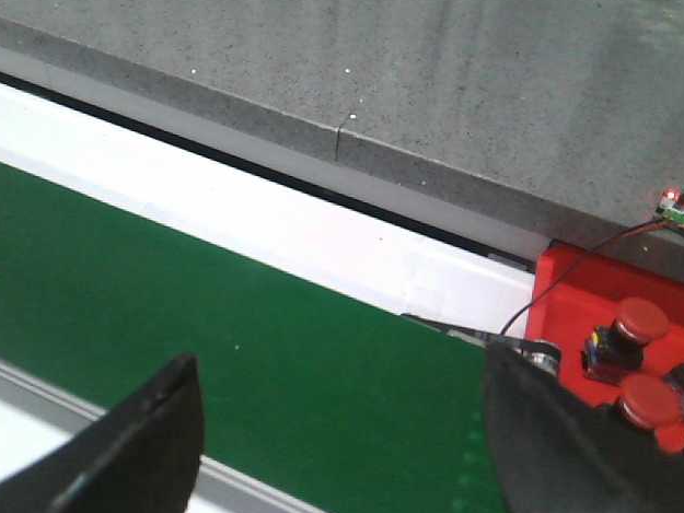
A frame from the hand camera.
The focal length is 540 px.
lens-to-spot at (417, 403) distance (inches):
13.6
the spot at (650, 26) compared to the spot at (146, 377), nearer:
spot at (146, 377)
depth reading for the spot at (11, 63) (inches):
24.0
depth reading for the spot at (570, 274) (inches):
20.2
